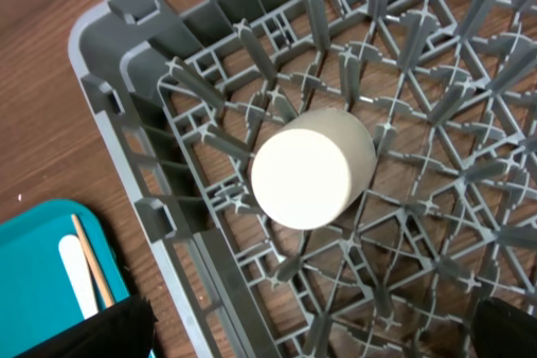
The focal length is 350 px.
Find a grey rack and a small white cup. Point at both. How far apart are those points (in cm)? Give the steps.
Grey rack: at (527, 159), depth ≈ 27.3 cm
Small white cup: at (310, 168), depth ≈ 18.6 cm
Offset across the image ≈ 17.4 cm
Depth offset = 27.3 - 18.6 = 8.7 cm
Distance = √(offset across the image² + depth offset²) = √(17.4² + 8.7²) = 19.5 cm
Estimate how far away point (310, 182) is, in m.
0.19
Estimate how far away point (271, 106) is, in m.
0.31
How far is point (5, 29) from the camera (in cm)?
35.5
